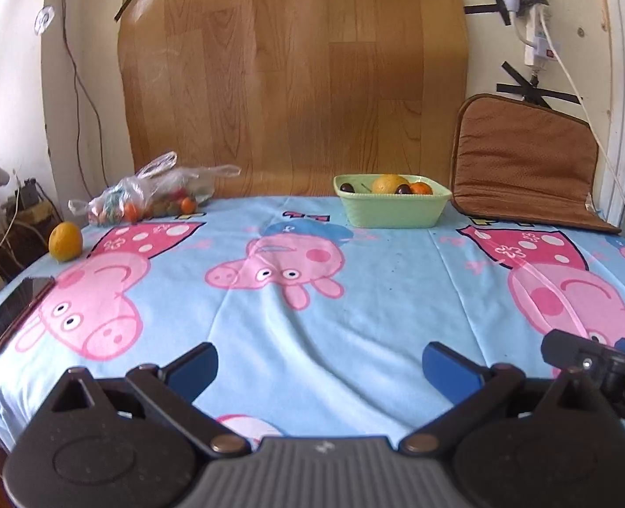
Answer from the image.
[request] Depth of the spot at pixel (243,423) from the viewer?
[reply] The scene depth at the spot at pixel (243,423) is 7.8 inches.
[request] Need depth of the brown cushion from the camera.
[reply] The camera sees the brown cushion at a depth of 22.5 inches.
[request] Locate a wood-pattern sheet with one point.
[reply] (295,81)
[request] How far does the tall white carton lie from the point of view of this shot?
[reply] I can't see the tall white carton here.
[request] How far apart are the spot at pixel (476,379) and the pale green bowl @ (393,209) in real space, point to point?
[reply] As the crow flies, the spot at pixel (476,379) to the pale green bowl @ (393,209) is 14.8 inches.
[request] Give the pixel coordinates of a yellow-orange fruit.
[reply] (388,183)
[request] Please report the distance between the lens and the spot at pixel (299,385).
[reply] The distance from the camera to the spot at pixel (299,385) is 8.9 inches.
